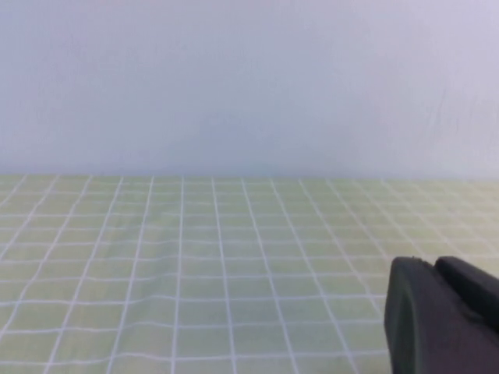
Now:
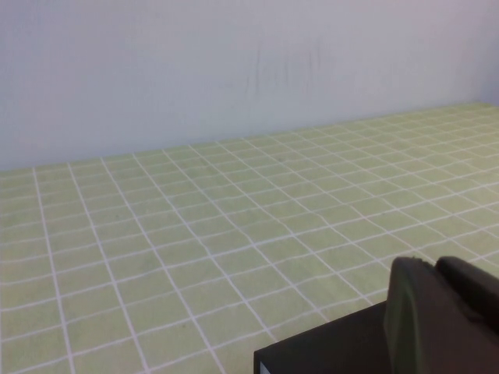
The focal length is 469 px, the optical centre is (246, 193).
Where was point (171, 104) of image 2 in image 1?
[345, 138]
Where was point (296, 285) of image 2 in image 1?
hidden
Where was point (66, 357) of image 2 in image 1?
[233, 353]
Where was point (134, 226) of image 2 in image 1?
[297, 248]
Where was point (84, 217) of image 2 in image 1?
[253, 230]
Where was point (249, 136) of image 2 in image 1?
[417, 181]
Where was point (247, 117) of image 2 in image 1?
[418, 161]
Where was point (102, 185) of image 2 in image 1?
[270, 203]
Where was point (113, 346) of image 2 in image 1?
[274, 355]
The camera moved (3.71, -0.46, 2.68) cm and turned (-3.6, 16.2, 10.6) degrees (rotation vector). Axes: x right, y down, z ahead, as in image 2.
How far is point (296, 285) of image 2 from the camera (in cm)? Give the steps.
In image 1: hidden, so can't triangulate
Depth by eye ~ 43.0 cm
